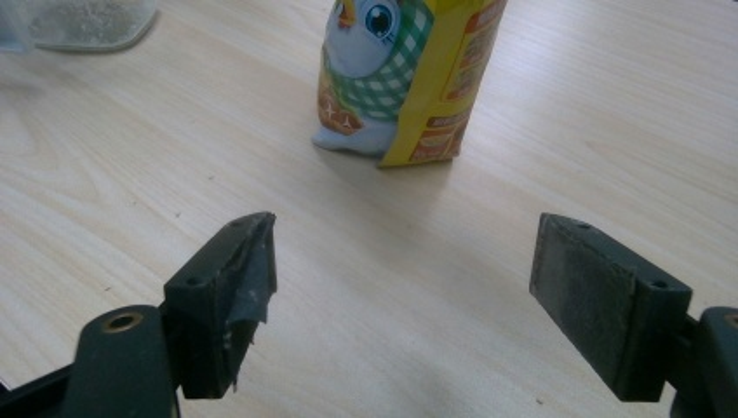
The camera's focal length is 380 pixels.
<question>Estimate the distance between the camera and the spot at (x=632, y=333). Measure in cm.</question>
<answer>6.7cm.</answer>
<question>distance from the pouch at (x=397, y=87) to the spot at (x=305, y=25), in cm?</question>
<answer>16.8cm.</answer>
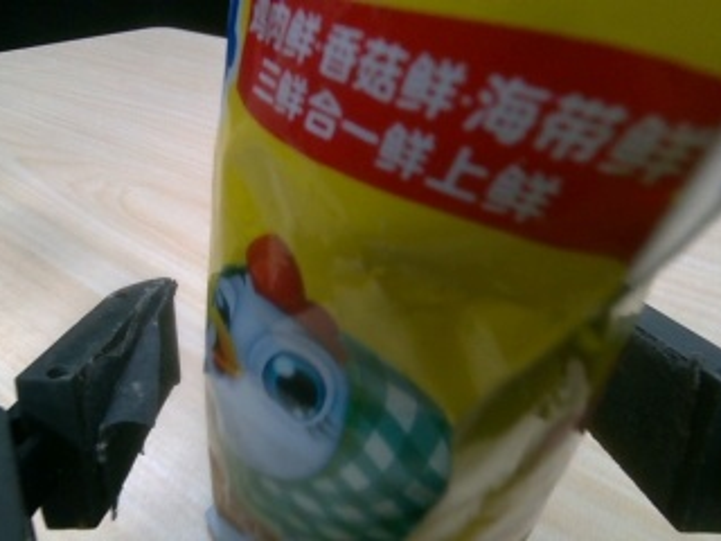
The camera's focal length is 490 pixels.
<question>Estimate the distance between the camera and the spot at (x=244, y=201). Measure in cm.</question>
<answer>5.5cm.</answer>
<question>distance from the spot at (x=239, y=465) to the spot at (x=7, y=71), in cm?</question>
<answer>52.8cm.</answer>
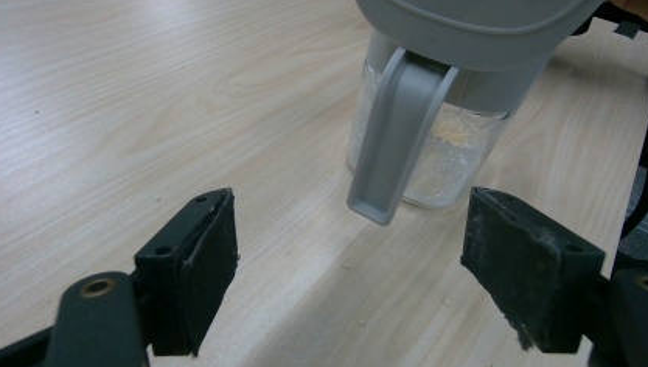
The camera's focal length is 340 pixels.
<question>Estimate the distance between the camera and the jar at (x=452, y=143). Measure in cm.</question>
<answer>15.3cm.</answer>
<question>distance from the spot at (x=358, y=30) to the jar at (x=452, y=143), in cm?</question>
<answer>22.8cm.</answer>
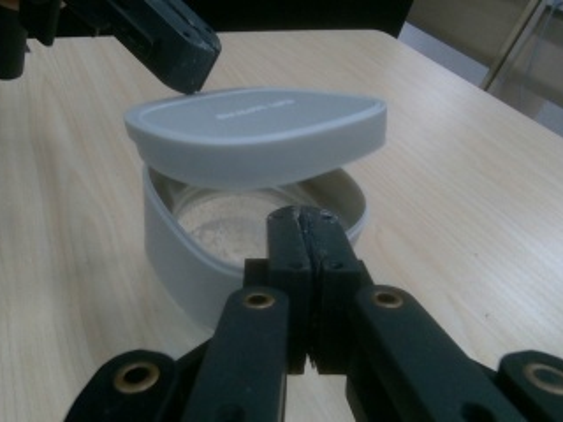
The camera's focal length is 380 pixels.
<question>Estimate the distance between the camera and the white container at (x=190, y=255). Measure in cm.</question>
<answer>10.5cm.</answer>
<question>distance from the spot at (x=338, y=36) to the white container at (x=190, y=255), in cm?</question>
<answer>56.8cm.</answer>
